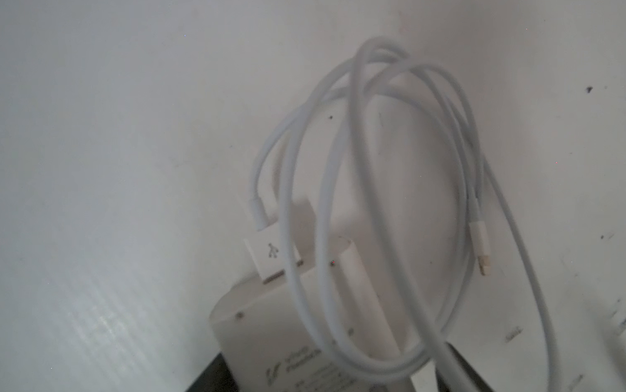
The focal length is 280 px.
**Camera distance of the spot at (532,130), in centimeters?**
Roughly 11.2 cm.

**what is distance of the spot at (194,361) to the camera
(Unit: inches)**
Roughly 3.8 in.

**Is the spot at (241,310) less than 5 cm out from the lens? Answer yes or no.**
No.

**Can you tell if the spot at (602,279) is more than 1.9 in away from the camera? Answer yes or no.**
Yes.

